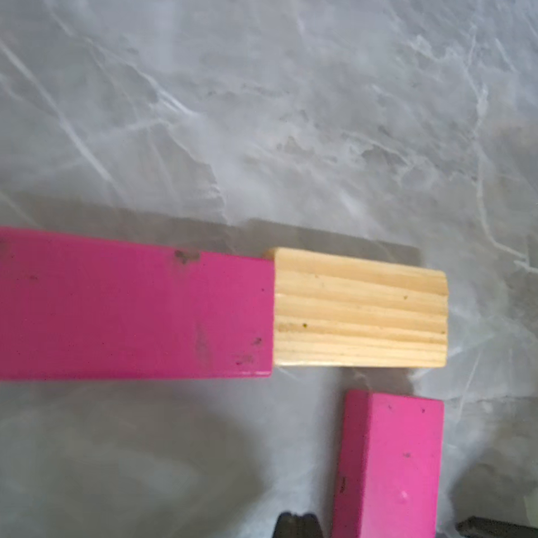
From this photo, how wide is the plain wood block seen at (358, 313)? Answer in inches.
1.1 inches, roughly.
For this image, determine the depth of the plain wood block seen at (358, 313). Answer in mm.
About 107 millimetres.
